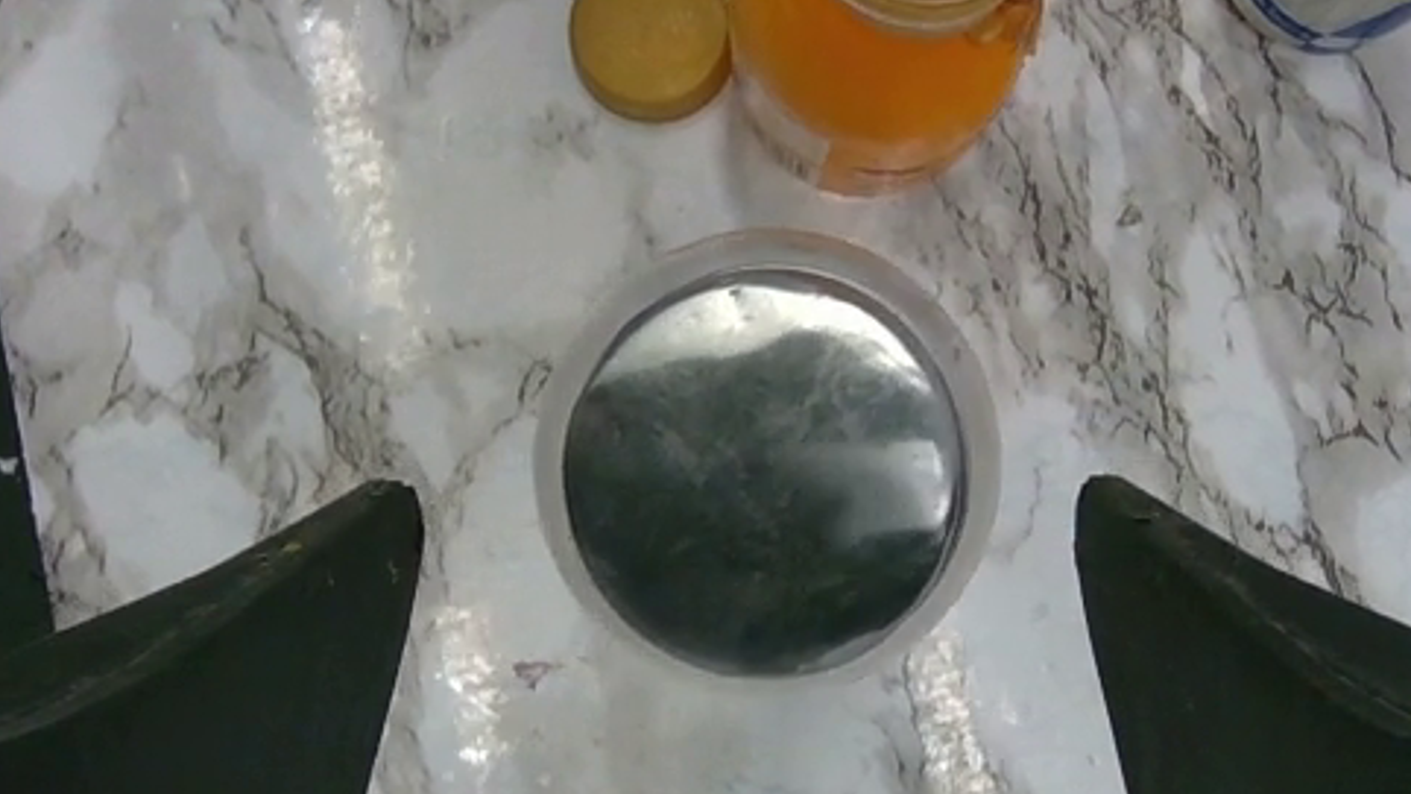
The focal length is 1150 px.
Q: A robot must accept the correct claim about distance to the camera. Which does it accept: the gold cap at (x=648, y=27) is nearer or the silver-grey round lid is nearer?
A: the silver-grey round lid is nearer
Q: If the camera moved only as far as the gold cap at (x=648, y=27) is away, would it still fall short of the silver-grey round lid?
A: no
